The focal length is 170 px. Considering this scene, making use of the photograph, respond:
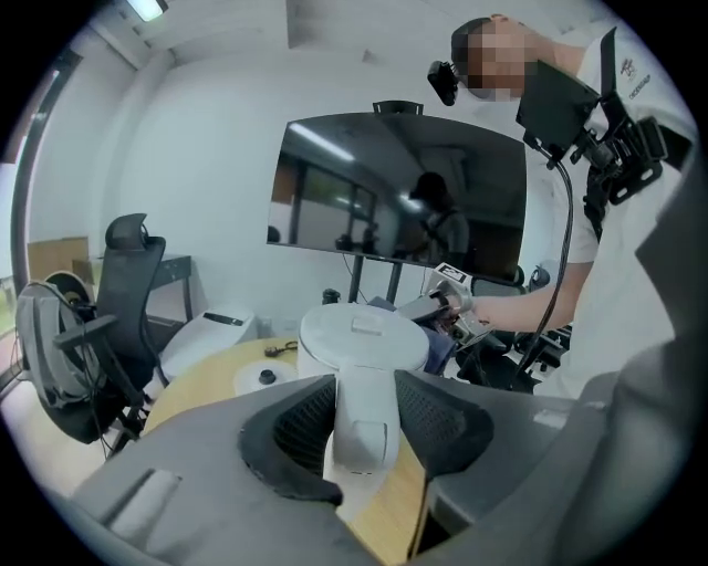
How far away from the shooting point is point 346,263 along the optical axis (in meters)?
1.068

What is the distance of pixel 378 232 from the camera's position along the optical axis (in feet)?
2.254

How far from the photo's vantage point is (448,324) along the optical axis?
0.243 metres

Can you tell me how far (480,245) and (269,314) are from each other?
1296 mm

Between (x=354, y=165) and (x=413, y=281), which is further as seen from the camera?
(x=413, y=281)

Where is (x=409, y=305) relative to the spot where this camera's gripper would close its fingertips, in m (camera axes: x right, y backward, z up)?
(0.069, -0.132, 0.021)

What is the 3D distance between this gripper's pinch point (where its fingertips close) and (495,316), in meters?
0.258

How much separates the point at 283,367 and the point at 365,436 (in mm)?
366

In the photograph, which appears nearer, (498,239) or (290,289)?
(498,239)

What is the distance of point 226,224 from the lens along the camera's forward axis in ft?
2.908

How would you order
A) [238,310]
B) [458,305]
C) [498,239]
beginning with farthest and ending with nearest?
[238,310], [498,239], [458,305]

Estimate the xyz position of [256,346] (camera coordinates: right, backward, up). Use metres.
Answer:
(-0.301, -0.431, -0.184)

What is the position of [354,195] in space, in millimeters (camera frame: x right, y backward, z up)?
(-16, -676, 390)

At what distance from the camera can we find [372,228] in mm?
689

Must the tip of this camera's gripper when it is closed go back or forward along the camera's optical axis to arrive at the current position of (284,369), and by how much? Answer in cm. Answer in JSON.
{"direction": "forward", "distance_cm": 24.7}

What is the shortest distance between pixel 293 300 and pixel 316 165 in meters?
0.834

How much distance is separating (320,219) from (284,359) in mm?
597

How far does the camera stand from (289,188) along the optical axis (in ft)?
2.370

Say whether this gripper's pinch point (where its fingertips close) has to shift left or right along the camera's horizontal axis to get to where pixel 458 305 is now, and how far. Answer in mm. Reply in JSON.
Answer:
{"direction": "right", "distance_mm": 150}

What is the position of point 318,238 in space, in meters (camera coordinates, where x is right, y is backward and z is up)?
(-0.186, -0.746, 0.214)

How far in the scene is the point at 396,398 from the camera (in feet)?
0.312

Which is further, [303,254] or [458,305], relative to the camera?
[303,254]

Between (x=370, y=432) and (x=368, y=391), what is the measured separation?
26 millimetres

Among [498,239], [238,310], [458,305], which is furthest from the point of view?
[238,310]

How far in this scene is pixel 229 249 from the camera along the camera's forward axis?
92.9cm

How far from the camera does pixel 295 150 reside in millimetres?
676

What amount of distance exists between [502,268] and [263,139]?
1527 millimetres
